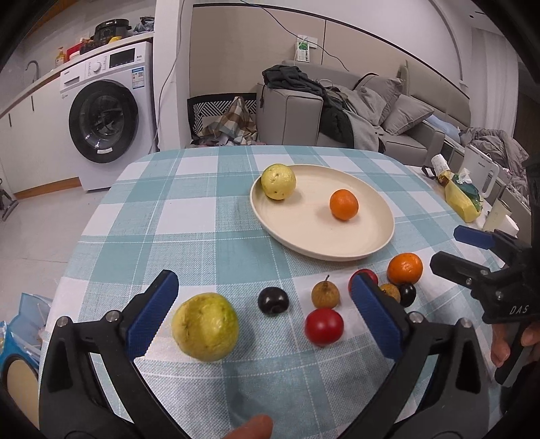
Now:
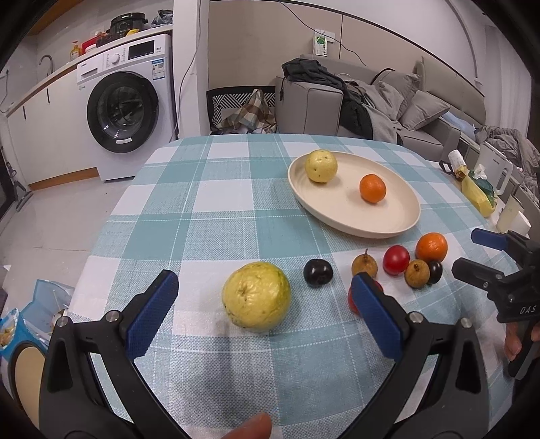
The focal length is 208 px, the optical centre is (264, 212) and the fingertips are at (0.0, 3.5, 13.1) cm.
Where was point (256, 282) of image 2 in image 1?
[198, 317]
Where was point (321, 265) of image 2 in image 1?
[275, 294]
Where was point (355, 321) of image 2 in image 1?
[313, 351]
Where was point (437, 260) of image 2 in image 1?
[410, 283]
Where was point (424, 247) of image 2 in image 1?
[396, 269]
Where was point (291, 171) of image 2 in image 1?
[253, 188]
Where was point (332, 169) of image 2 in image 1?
[289, 186]
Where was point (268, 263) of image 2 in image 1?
[216, 295]
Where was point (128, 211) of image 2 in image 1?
[96, 232]
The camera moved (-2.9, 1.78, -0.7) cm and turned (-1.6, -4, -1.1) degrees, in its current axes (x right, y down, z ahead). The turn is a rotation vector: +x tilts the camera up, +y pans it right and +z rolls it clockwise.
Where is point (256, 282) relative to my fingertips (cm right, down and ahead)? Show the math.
In image 1: (198, 317)
Lens distortion: too large to triangulate
Depth by eye ~ 12.4 cm
Right of the camera = (x - centre x) * depth / focal length = (256 - 264) * 12.4 / 208 = -0.5 cm
Down from the camera = (y - centre y) * depth / focal length = (282 - 212) * 12.4 / 208 = 4.2 cm
From the fingertips = (right, down, depth) - fingertips = (-0.5, 4.2, 12.4) - (0.0, 3.5, 13.1) = (-0.5, 0.7, -0.7) cm
If I closed now, would that point be between the fingertips? yes
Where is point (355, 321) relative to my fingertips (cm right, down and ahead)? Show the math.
In image 1: (313, 351)
Lens distortion: too large to triangulate
Depth by eye ~ 14.5 cm
Right of the camera ~ 7.6 cm
Down from the camera ~ 9.1 cm
From the fingertips = (right, down, depth) - fingertips = (7.6, 9.1, 14.5) - (0.0, 3.5, 13.1) = (7.6, 5.6, 1.4) cm
If I closed now, would that point be between the fingertips? no
